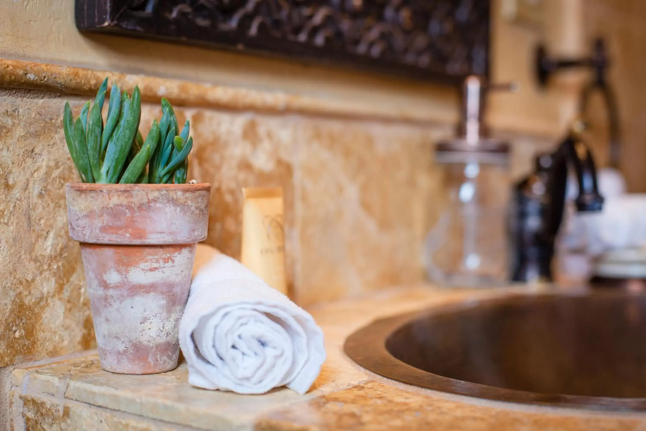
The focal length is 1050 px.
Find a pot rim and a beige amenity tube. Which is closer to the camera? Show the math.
Pot rim: pixel (137, 187), depth: about 60.1 cm
Beige amenity tube: pixel (265, 235), depth: about 72.8 cm
Compare the depths: 60.1 < 72.8
Answer: pot rim
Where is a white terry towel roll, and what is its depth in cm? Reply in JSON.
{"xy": [247, 333], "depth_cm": 58.4}
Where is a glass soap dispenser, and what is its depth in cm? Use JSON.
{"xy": [472, 200], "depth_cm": 100.4}
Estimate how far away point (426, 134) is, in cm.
100.8
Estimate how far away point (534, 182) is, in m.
1.01
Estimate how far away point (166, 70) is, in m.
0.73
